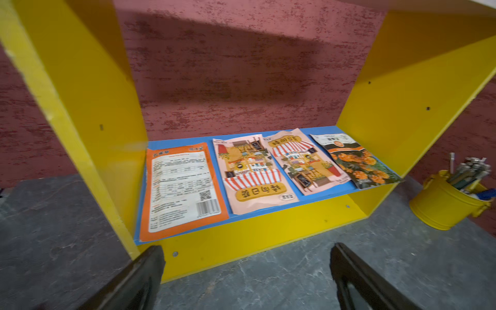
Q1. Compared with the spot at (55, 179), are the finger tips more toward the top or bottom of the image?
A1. bottom

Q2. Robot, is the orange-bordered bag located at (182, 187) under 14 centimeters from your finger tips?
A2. no

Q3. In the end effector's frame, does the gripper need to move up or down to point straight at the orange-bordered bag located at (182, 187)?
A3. down

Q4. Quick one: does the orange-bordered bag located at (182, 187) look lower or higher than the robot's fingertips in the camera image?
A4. higher

